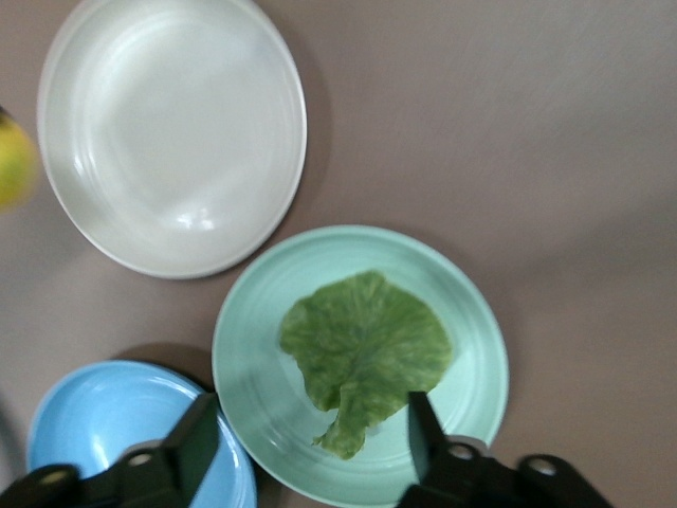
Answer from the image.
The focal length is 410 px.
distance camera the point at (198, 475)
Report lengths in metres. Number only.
0.129
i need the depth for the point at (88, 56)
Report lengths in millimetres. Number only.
303
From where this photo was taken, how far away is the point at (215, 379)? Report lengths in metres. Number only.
0.288
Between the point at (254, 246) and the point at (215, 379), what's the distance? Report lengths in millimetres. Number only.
98
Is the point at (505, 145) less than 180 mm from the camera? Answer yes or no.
no
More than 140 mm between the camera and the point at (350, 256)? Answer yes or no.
yes
